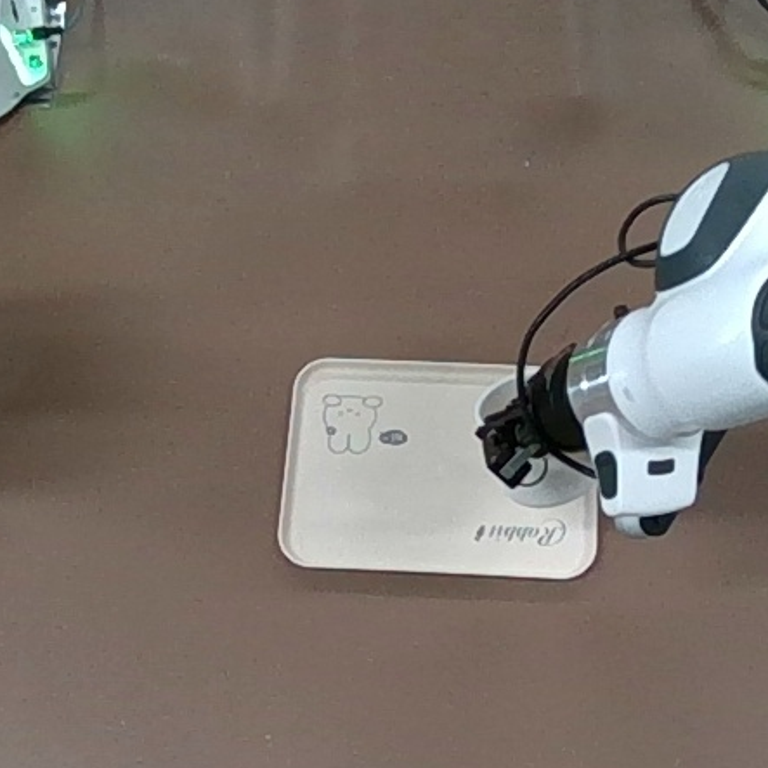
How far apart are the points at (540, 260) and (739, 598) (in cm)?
41.0
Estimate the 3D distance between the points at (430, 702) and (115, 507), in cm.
36.6
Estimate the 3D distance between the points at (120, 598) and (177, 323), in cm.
29.6
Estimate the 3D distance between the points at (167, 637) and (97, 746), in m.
0.115
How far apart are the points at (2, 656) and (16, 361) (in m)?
0.309
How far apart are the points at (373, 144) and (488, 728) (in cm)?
63.9
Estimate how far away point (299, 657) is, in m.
1.069
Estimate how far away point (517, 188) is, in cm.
123.6
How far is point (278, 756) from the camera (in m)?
1.039
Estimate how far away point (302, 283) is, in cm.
120.5
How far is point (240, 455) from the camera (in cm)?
114.2
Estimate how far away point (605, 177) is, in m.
1.249
